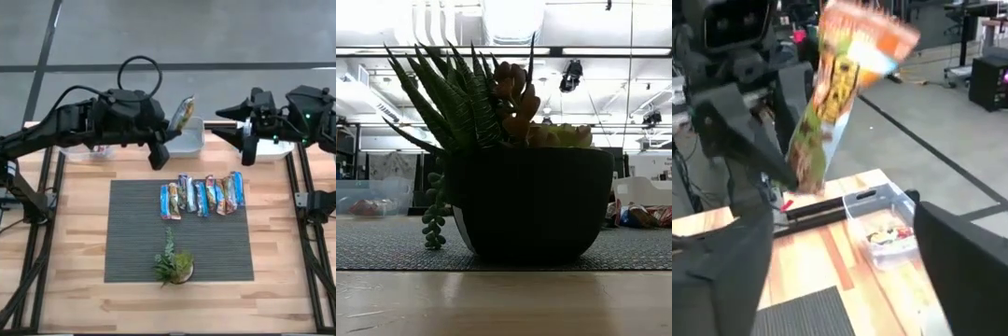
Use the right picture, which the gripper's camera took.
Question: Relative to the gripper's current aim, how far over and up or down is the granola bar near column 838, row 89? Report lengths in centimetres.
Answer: Left by 0 cm, then up by 4 cm.

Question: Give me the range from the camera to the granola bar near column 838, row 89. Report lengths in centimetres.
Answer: 14 cm.

